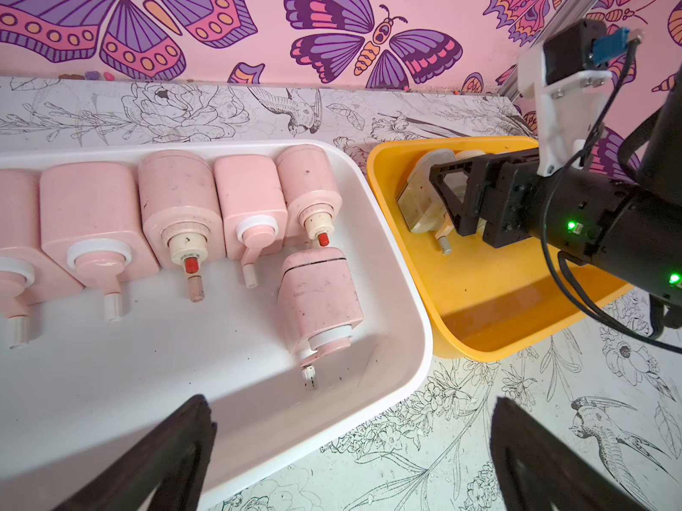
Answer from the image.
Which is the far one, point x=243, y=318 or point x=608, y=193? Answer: Point x=243, y=318.
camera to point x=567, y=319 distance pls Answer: Approximately 28.8 centimetres.
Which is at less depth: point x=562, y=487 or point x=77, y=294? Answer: Point x=562, y=487.
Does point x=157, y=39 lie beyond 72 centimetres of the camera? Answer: No.
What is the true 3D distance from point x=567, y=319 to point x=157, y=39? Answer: Approximately 55.5 centimetres.
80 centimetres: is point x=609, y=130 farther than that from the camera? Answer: No.
